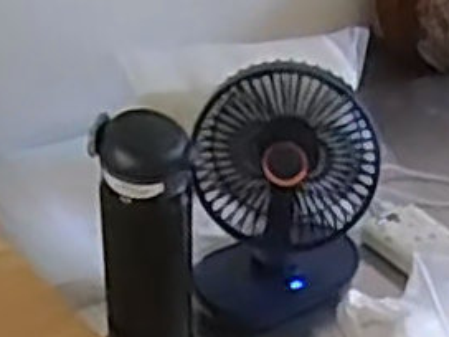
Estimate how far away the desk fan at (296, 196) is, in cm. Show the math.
Edge pixels: (282, 60), (282, 325)
True size ~ 21.9 cm
Size in the image = 325 - 60 = 265 px
Focal length ~ 1060 px
Distance from the camera = focal length * true size / size in the image = 1060 * 21.9 / 265 = 87.6 cm
